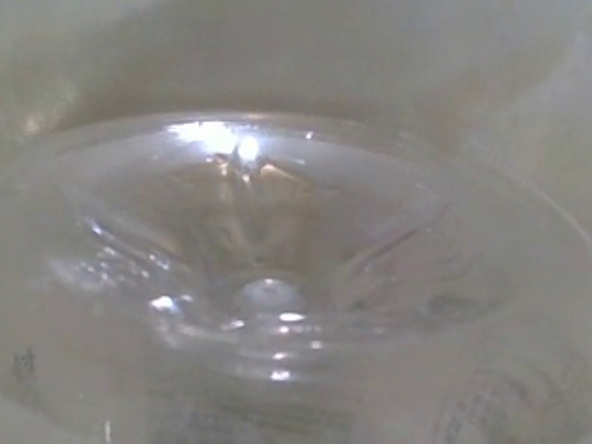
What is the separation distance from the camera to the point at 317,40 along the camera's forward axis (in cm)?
8.8

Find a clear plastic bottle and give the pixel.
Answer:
(259, 311)

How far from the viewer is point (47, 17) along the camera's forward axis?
8.8 centimetres

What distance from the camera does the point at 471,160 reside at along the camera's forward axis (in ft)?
0.308

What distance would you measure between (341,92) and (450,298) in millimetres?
30

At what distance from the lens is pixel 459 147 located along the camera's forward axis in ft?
0.306

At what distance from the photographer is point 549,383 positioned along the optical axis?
0.332ft

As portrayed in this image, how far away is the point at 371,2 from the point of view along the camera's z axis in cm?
8.6

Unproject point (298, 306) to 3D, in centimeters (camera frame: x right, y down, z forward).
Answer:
(0.0, 1.1, 9.5)

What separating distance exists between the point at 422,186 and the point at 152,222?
0.113 feet

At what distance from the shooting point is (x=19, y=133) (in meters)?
0.095

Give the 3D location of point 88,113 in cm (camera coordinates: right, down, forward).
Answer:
(-2.7, -1.4, 9.3)

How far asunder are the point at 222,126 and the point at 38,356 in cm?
3.9

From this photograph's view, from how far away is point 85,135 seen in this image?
0.094m
